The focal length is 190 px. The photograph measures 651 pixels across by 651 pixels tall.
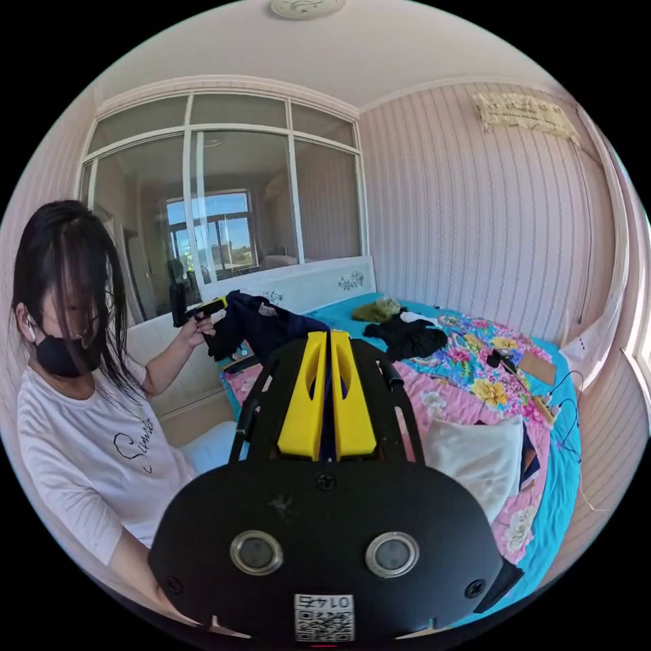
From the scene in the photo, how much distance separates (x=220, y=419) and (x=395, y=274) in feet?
8.43

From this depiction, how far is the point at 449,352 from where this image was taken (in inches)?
45.60

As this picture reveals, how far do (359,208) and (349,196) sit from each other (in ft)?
0.68

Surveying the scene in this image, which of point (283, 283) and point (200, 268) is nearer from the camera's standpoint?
point (200, 268)

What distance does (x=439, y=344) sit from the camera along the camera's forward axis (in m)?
1.22

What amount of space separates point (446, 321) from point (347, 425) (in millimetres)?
1831

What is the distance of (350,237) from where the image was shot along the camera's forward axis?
88.58 inches

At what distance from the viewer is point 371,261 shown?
7.780 feet

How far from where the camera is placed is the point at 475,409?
71.2 centimetres

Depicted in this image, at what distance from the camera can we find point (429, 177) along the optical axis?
4.584 feet

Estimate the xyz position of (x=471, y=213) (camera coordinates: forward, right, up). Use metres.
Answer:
(1.266, 1.354, 1.123)

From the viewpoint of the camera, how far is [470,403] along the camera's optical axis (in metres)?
0.76

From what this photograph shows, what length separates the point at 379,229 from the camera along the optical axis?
214.0cm

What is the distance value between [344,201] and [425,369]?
214.9 centimetres

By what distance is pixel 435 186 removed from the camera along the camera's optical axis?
1.40 metres

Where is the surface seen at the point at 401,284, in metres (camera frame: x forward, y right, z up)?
(2.205, 0.908, 0.599)

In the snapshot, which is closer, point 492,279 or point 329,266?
point 492,279

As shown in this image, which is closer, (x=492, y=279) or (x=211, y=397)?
(x=492, y=279)

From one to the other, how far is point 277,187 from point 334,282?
1.22 metres

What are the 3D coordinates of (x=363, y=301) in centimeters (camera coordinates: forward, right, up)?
(215.9, 41.2, 36.6)

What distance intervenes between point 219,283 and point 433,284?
6.972ft
